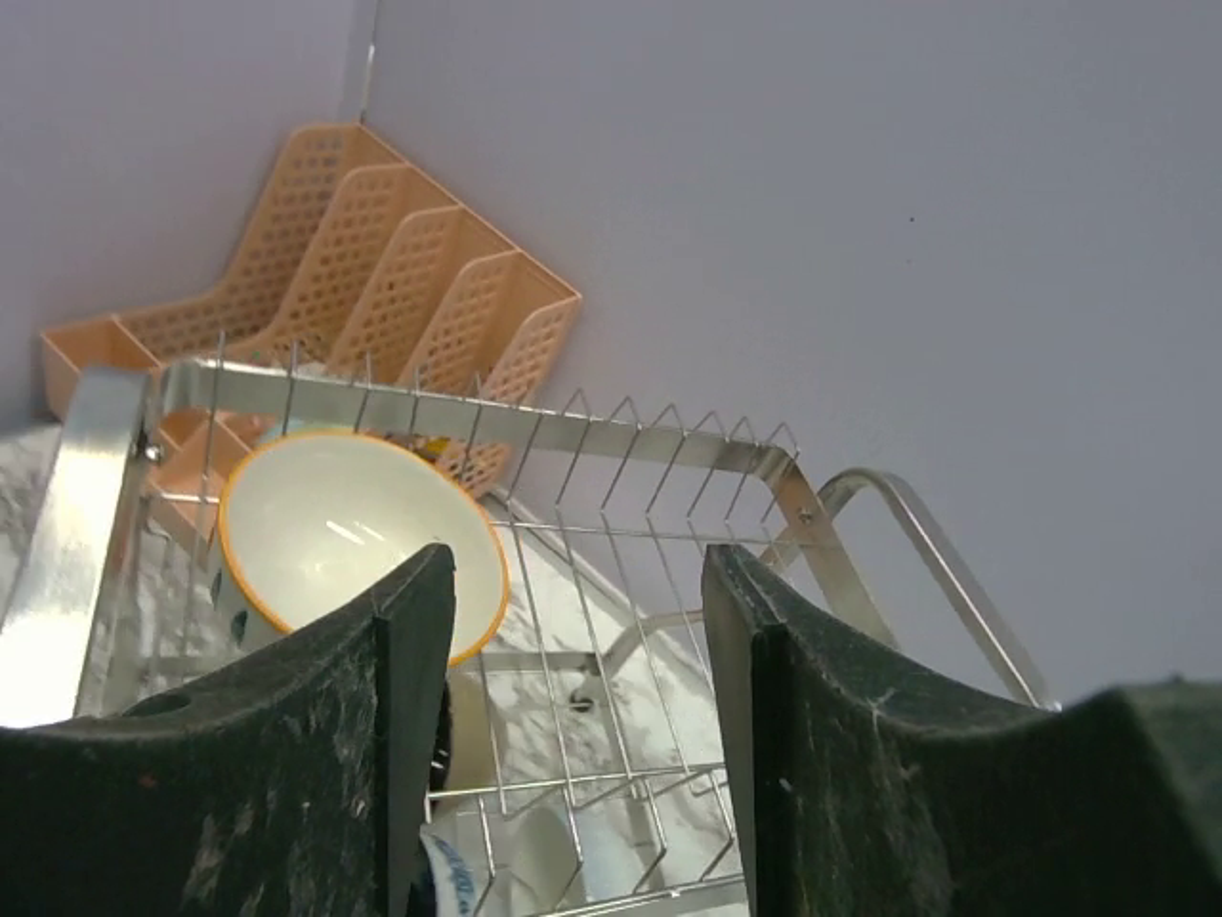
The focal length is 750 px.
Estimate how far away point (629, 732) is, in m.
0.728
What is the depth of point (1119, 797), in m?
0.036
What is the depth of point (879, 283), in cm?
59.1
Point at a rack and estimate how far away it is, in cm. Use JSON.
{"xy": [596, 686], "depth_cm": 75.0}
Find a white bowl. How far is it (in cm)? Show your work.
Pixel: (325, 507)
Endpoints: (218, 534), (503, 555)
Size in pixels = √((503 - 218)² + (555 - 534)²) = 286 px
True size ≈ 10.9 cm
Depth = focal length · true size / size in pixels = 750 · 10.9 / 286 = 28.6 cm
